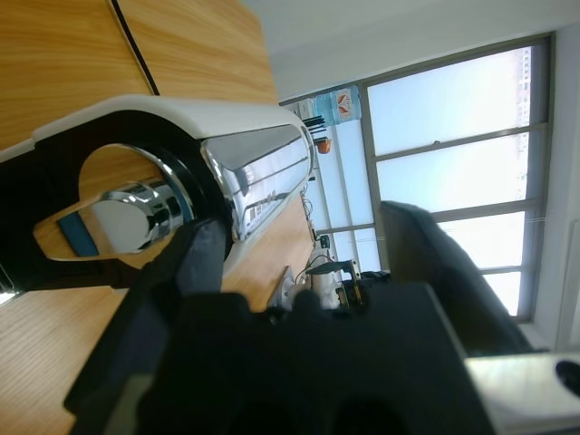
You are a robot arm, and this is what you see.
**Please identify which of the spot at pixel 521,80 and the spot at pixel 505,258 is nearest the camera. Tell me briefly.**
Going with the spot at pixel 521,80.

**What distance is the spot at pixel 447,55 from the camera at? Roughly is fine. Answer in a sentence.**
It's about 2.1 meters away.

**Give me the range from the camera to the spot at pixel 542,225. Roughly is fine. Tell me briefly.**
Estimated at 2.4 meters.

